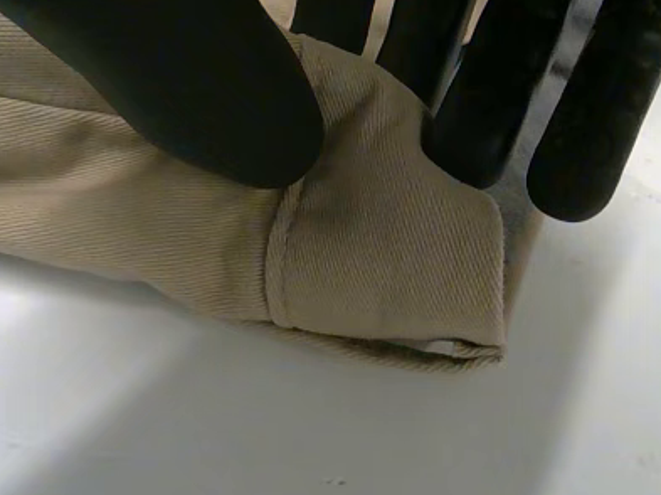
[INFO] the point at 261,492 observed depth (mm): 109
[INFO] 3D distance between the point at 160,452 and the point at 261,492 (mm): 17
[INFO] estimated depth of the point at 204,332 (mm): 126
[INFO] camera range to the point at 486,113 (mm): 116
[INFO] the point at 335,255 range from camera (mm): 122
